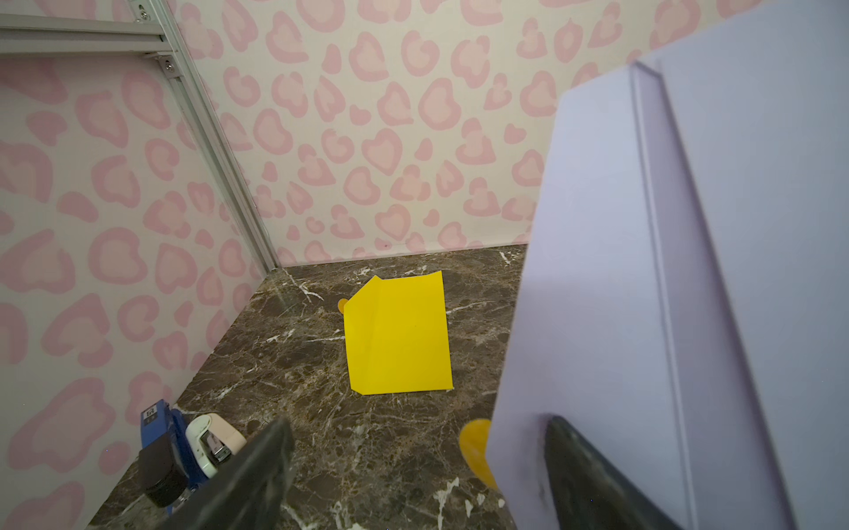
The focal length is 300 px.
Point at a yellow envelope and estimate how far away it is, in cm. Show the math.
Position in the image: (396, 323)
Edge pixels: (345, 339), (446, 329)
Apparent span = √((446 − 345)² + (339 − 329)²) = 101 px
Actual span ≈ 14.2 cm
Distance = focal length × actual span ÷ apparent span = 300 × 14.2 ÷ 101 = 42.2 cm
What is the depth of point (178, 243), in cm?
46.5
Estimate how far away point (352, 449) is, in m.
0.318
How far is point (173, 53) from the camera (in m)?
0.438
